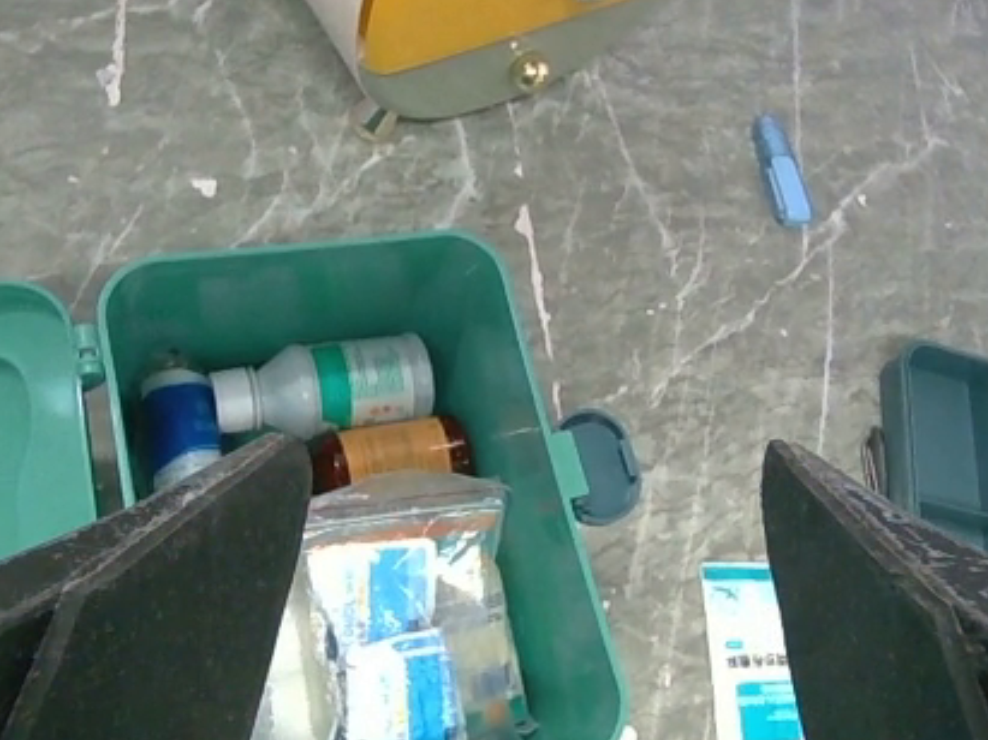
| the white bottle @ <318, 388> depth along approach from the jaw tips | 17.9 cm |
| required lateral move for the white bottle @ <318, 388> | left |
